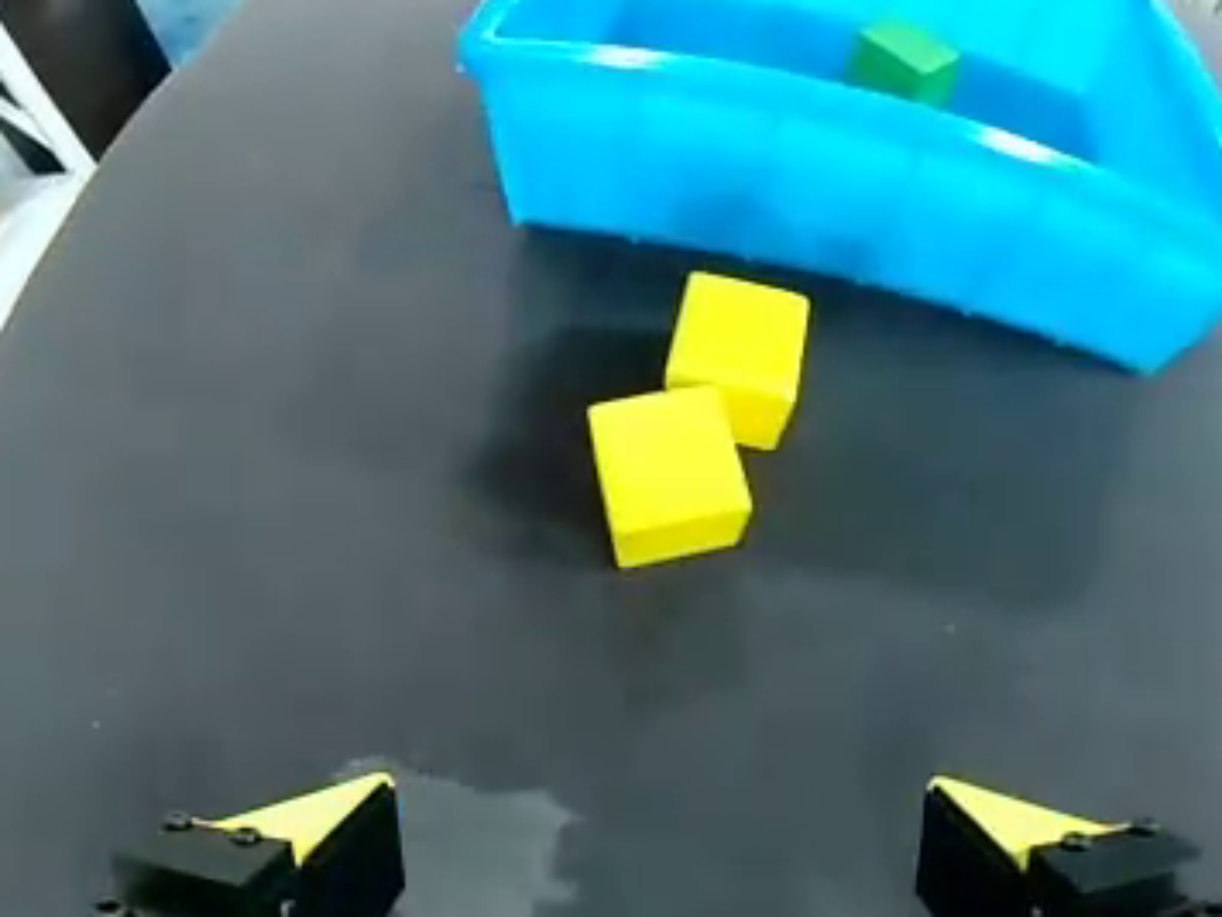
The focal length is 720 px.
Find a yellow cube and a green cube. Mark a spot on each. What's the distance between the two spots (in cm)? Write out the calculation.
Yellow cube: at (667, 458), depth ≈ 15.5 cm
Green cube: at (904, 63), depth ≈ 19.6 cm
Difference in the image plane ≈ 16.2 cm
Depth difference = 19.6 - 15.5 = 4.1 cm
Total distance = √(difference in the image plane² + depth difference²) = √(16.2² + 4.1²) = 16.7 cm
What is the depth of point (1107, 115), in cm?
22.3
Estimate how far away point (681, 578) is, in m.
0.179
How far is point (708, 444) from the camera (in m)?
0.156
